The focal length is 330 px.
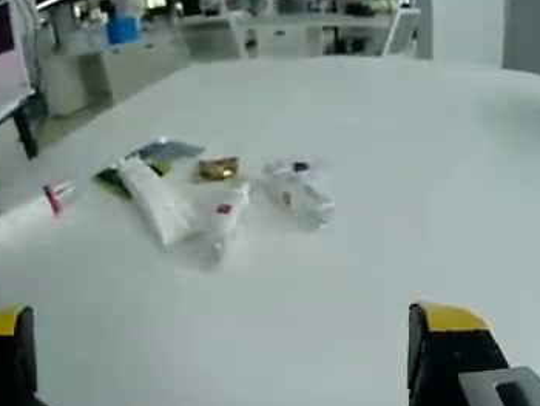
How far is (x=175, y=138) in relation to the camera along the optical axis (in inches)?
22.72

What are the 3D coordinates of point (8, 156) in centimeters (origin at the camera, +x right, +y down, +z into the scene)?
(-165.8, -25.8, 158.9)

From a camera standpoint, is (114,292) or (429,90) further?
(429,90)

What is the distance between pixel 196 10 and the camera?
4.88 metres

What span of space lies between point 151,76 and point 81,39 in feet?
3.59

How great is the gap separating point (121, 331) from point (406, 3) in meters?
4.12

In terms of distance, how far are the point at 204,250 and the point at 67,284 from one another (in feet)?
0.50

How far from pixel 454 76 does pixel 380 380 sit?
2.927ft

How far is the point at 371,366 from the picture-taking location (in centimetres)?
21.4

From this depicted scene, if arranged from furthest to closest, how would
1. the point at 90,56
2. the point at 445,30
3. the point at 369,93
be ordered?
1. the point at 90,56
2. the point at 445,30
3. the point at 369,93

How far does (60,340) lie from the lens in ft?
0.76

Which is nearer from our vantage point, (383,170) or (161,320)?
(161,320)

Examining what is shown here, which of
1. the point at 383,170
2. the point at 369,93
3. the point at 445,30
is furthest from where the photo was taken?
the point at 445,30

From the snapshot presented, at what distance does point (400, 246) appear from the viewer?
1.024 ft

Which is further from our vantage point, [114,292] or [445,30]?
[445,30]

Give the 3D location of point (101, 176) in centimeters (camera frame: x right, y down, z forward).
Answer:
(-27.1, -3.9, 47.7)

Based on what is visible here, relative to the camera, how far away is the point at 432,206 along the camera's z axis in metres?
0.36

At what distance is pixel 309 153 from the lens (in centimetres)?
48.4

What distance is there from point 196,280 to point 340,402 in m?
0.17

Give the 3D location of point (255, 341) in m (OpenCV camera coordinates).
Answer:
(-0.008, 0.109, 0.241)

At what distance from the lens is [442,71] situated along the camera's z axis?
83.3 centimetres

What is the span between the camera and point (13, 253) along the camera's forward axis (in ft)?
1.07

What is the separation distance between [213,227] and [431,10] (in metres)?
2.77
